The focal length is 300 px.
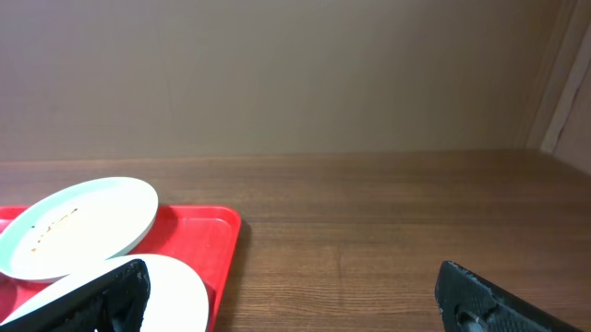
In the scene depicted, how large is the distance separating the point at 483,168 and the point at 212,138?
52.3 cm

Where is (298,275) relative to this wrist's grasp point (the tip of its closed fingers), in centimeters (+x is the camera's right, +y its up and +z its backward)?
(0.7, -8.9, -24.0)

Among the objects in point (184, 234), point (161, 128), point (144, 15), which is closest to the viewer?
point (184, 234)

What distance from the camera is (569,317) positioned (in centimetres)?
27.9

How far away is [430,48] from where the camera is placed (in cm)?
53.4

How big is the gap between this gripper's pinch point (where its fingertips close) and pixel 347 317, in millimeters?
227

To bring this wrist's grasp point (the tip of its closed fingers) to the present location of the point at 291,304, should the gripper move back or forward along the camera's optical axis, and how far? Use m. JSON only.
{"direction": "forward", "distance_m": 0.205}

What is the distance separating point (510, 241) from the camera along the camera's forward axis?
373 millimetres

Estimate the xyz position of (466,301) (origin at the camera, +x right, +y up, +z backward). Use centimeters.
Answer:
(4.6, -3.6, -7.9)

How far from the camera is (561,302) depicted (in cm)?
29.4

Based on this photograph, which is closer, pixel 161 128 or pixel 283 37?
pixel 283 37

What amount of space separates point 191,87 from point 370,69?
337 mm

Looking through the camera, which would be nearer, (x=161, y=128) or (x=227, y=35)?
(x=227, y=35)

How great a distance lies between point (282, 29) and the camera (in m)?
0.520

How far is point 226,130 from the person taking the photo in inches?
23.82

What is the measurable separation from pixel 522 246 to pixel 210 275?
376 mm

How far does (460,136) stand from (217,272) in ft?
1.769

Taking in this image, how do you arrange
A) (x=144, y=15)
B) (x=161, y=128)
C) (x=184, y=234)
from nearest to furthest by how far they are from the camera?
1. (x=184, y=234)
2. (x=144, y=15)
3. (x=161, y=128)

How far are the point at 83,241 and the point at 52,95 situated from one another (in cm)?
35.6

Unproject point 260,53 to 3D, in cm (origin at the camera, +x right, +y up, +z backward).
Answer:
(-5.8, 20.0, -53.9)

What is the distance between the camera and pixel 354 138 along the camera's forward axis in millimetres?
615

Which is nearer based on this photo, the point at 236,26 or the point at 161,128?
the point at 236,26

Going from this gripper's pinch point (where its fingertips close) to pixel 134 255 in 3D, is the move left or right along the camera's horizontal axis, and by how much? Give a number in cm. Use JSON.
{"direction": "left", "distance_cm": 18.2}

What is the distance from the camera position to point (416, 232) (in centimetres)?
39.4

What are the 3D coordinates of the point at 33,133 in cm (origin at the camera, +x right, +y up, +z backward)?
(-53.0, 6.5, -60.6)

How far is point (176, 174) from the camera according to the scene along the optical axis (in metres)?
0.559

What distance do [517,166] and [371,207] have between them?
1.064 feet
